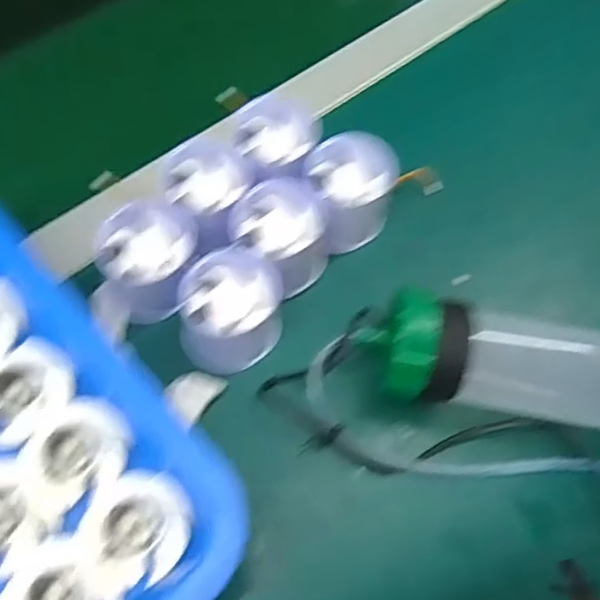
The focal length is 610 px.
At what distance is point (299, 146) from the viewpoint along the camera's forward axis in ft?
1.325

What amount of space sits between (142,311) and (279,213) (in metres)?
0.105

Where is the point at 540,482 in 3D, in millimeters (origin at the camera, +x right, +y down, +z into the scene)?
(138, 105, 353)

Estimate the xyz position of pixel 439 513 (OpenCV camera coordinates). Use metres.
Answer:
(0.078, 0.119, 0.340)

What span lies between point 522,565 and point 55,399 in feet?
0.857

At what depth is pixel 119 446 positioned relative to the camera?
0.266 m

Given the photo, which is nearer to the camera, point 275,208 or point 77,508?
point 77,508

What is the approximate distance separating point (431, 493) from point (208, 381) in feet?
0.465

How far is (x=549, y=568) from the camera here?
1.100ft

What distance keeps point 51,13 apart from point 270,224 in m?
0.416

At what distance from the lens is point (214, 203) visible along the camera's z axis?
0.376 m

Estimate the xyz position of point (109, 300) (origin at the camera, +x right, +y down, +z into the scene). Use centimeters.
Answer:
(-11.8, 0.1, 37.7)

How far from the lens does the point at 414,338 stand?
0.326 meters

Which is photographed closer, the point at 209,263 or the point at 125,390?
the point at 125,390

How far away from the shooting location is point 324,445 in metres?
0.348

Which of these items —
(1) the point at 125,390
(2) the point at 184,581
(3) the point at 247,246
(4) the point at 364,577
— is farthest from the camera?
(3) the point at 247,246

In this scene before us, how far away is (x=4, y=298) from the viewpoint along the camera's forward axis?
0.977 feet

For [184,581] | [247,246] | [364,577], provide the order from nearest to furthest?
1. [184,581]
2. [364,577]
3. [247,246]

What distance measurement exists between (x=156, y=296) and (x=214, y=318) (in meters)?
0.059

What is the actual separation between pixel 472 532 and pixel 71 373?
230mm

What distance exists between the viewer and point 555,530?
345 millimetres

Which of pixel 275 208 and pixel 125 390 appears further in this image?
pixel 275 208

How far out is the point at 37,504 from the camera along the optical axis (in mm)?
254
